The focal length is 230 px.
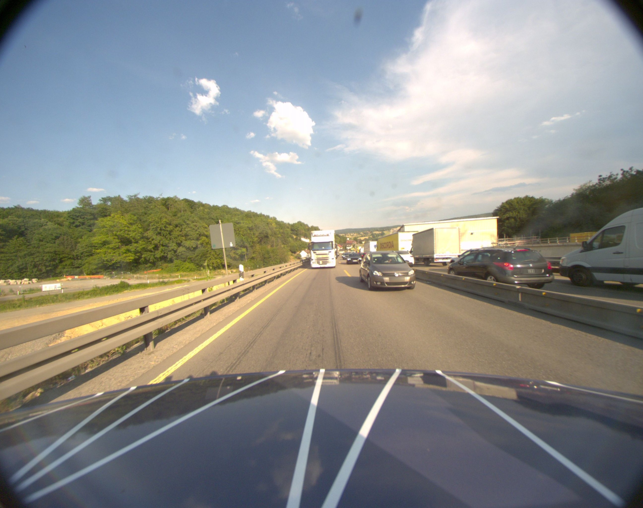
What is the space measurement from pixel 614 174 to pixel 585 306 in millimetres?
102333

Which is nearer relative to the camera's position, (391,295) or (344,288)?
(391,295)

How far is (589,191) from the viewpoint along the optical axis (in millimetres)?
74557

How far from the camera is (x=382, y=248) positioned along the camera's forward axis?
37.9 m

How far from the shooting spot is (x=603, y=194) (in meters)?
67.1

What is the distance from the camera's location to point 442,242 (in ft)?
62.6

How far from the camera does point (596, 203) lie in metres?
68.9

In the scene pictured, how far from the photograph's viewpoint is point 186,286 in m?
58.2

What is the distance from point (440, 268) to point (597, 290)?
38.0 feet

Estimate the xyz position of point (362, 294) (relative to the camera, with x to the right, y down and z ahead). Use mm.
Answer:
(1597, 1487, 8984)

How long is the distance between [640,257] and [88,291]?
95.3 meters

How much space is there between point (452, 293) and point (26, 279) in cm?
12227

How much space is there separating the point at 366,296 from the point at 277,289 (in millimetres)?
4435

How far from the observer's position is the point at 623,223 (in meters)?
7.11

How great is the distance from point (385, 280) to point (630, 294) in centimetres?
767

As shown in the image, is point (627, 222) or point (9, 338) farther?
point (9, 338)

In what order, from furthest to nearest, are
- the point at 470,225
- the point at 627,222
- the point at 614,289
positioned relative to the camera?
the point at 470,225, the point at 614,289, the point at 627,222

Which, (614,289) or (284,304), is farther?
(614,289)

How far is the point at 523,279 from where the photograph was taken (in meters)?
7.19

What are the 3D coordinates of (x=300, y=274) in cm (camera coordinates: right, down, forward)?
(-181, 145, 1798)

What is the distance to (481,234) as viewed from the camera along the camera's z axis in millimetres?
61546

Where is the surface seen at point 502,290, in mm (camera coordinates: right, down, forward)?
(4989, 937, 6259)

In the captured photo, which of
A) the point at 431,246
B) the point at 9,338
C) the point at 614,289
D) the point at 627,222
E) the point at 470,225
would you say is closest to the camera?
the point at 627,222
